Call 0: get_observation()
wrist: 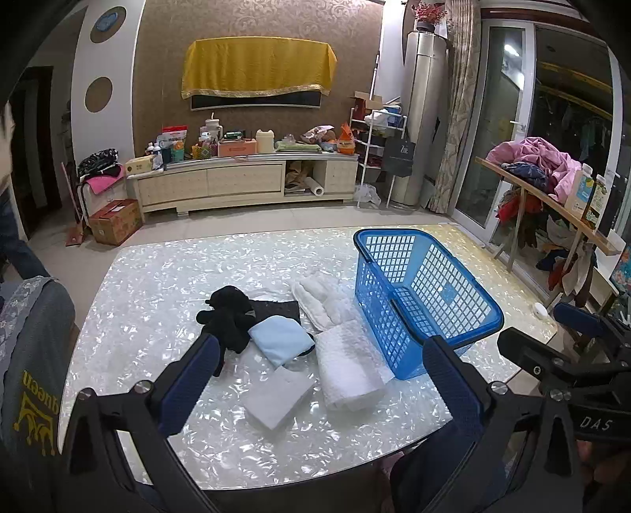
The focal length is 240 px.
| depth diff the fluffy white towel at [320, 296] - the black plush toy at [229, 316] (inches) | 3 |
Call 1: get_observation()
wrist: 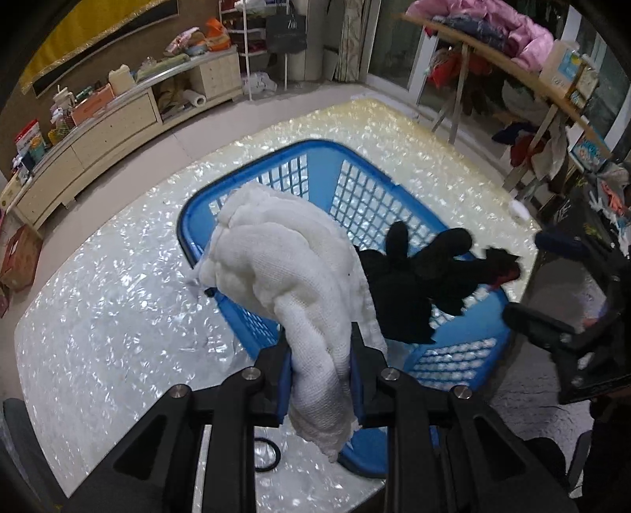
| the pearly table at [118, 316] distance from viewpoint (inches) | 10 |
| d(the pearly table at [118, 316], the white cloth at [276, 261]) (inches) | 12 |
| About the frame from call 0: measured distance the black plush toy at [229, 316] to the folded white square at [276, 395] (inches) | 6 |
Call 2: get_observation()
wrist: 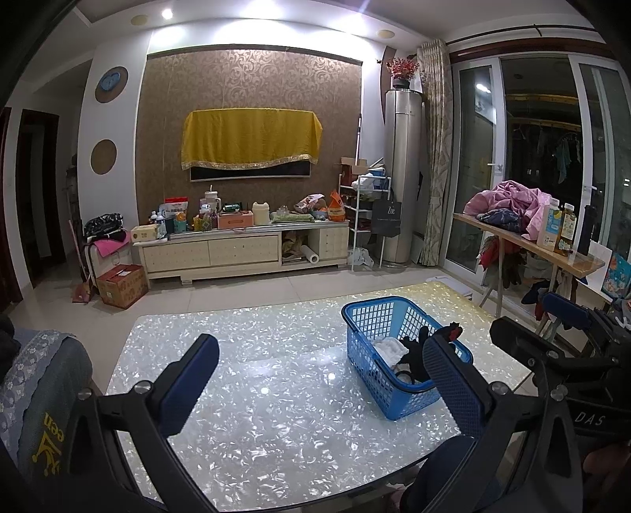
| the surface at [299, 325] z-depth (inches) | 26 |
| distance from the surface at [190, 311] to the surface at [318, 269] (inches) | 44 |
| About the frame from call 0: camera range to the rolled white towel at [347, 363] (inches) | 13 |
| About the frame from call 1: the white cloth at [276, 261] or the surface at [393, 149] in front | white cloth at [276, 261] |
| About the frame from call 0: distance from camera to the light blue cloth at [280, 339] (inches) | 14 |
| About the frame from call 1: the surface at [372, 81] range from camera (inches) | 62 |
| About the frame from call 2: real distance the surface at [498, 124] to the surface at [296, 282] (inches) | 88 |
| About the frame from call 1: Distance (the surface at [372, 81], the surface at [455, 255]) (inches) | 83 |
